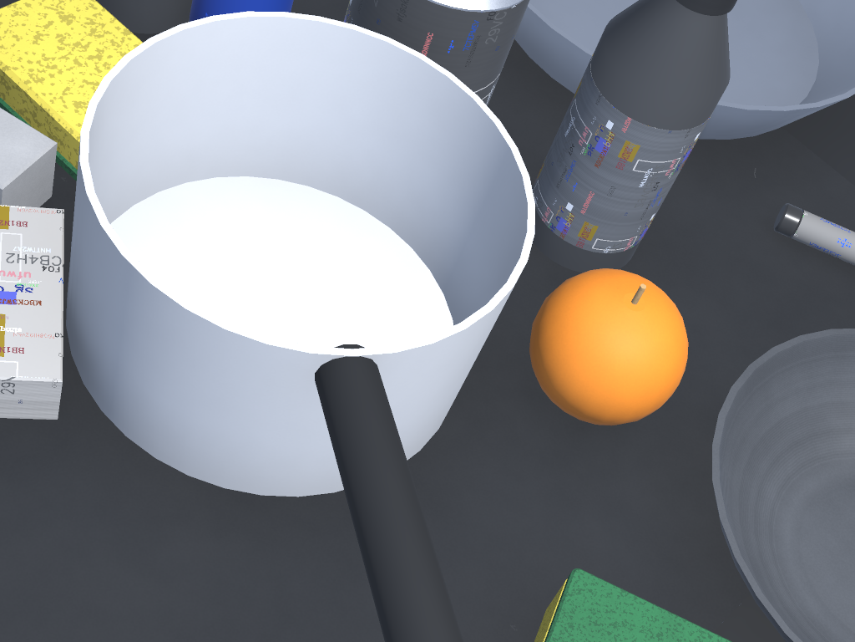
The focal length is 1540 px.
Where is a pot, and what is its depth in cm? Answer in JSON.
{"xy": [301, 244], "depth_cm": 66.3}
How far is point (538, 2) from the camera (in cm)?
81.0
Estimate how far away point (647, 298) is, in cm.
61.8
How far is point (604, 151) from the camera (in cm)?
64.8
